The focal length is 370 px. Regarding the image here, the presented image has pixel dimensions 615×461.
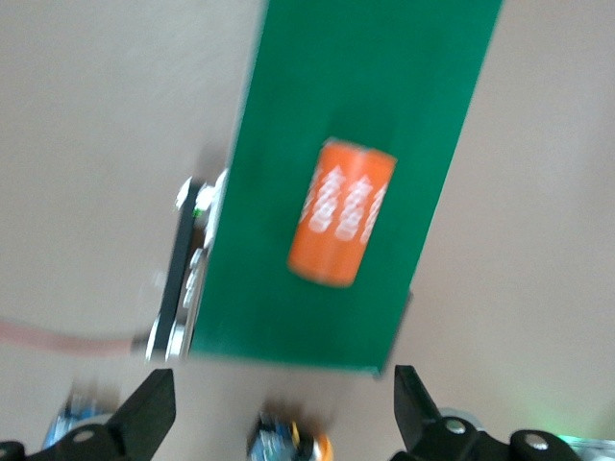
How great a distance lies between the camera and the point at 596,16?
33.5 cm

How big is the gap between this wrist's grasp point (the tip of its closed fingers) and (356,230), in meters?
0.11

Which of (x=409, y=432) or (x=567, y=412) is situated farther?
(x=567, y=412)

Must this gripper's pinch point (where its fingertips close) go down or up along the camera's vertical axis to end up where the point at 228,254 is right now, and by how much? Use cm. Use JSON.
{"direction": "up", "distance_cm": 4.9}

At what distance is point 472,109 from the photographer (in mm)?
333

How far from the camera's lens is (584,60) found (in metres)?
0.34

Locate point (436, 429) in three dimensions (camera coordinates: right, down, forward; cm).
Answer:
(3.6, 5.5, 10.5)

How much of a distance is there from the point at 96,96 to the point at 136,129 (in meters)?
0.03

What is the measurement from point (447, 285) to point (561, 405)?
9.61 inches

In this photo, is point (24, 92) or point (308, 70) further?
point (24, 92)

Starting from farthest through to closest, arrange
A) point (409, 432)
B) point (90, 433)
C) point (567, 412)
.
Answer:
point (567, 412), point (409, 432), point (90, 433)

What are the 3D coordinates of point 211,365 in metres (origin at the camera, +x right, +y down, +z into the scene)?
(-0.091, 0.121, 0.343)

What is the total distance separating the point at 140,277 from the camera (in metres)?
0.31

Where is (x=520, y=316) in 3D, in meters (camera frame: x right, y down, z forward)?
(0.229, 0.089, 0.403)

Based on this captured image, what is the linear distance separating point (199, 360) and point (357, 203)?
21.6cm

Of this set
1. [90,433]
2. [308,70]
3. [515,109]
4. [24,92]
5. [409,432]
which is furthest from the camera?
[515,109]

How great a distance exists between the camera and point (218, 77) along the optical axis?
28.4cm

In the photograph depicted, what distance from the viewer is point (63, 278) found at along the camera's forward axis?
29.7 cm

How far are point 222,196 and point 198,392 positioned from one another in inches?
8.22

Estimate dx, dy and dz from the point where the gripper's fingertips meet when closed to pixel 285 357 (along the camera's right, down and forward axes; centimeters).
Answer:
(-0.8, 3.0, 11.5)

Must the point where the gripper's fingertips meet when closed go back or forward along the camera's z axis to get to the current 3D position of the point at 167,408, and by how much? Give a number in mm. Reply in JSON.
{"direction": "back", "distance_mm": 22}

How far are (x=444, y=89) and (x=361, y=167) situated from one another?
83mm

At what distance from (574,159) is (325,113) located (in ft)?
0.93

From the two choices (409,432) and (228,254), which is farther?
(228,254)

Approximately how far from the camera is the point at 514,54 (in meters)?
0.33

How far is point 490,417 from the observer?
0.43 metres

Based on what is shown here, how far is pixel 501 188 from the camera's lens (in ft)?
1.18
